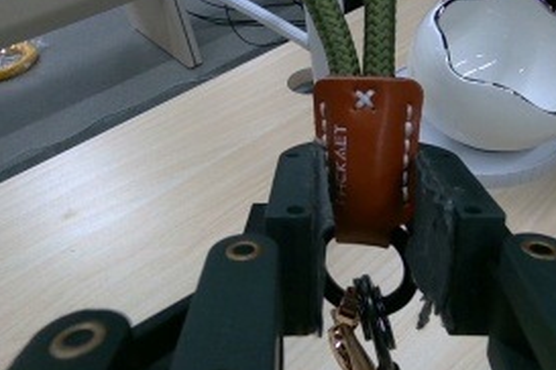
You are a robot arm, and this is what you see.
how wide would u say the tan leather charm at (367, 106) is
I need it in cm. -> I'd estimate 1.8 cm.
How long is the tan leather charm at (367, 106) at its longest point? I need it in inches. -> 1.4 in, roughly.
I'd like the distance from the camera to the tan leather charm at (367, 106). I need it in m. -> Looks like 0.088 m.
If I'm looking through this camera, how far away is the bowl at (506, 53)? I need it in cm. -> It's roughly 37.7 cm from the lens.
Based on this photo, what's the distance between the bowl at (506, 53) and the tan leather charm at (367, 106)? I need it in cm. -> I get 33.0 cm.
